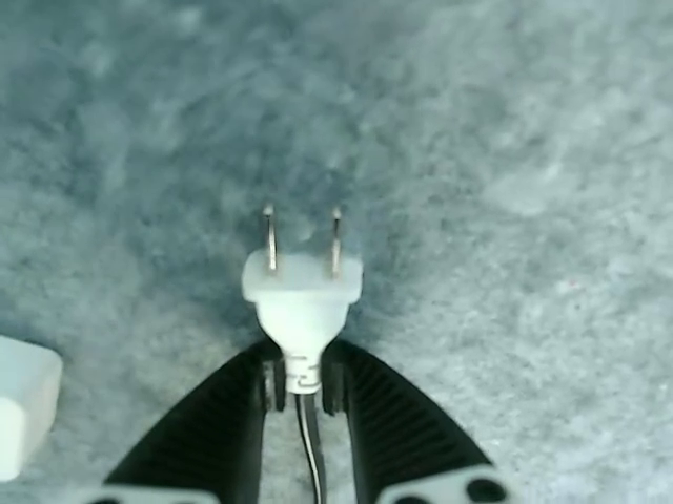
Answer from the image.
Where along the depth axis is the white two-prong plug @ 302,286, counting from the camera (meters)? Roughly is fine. Estimated at 0.11m.
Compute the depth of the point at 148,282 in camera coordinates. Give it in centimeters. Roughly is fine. It's roughly 12cm from the lens.
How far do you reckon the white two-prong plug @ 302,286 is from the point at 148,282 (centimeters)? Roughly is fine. The distance is about 4cm.
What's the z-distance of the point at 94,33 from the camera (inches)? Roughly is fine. I'd estimate 4in.
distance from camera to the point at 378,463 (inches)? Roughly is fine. The camera is 3in from the point at 378,463.
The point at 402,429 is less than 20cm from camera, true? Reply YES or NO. YES
